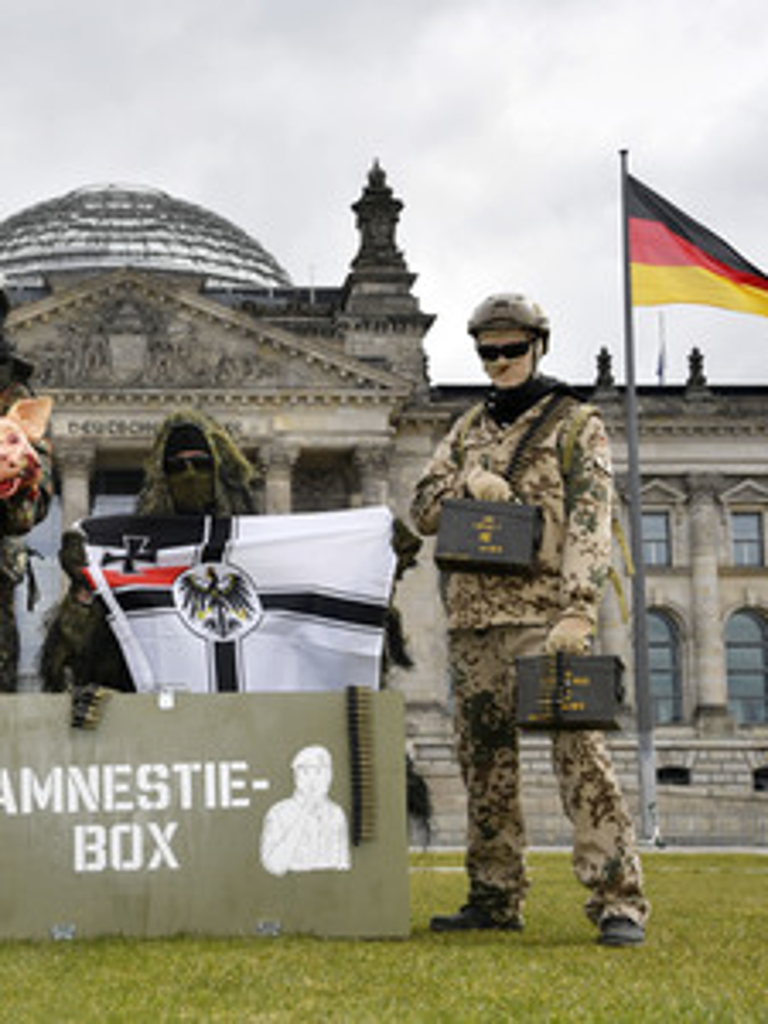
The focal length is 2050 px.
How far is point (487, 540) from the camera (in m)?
5.69
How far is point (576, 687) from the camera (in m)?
5.72
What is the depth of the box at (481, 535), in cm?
576.1
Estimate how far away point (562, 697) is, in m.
5.72
